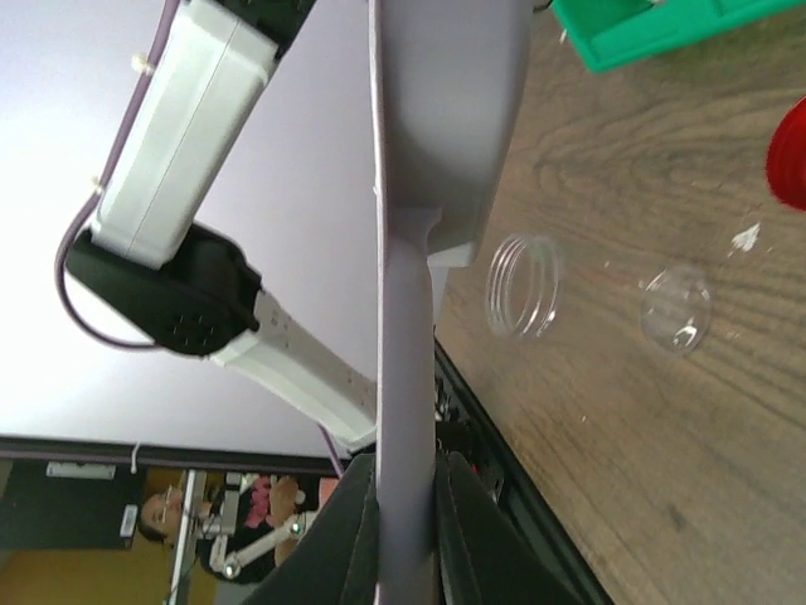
Operator: Would it be wrong to say the part of the green tray at (611,32) is in the left half of the picture? Answer in JSON.
Robot: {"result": "yes"}
Operator: Splitting the photo down the middle, which half would be wrong to throw away if the small white scrap at (746,240) is needed, left or right? Answer in JSON.
Robot: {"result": "right"}
Operator: When listing objects in order starting from the image's right edge, does the small white scrap at (746,240) come before or after the gripper? Answer in JSON.
Robot: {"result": "before"}
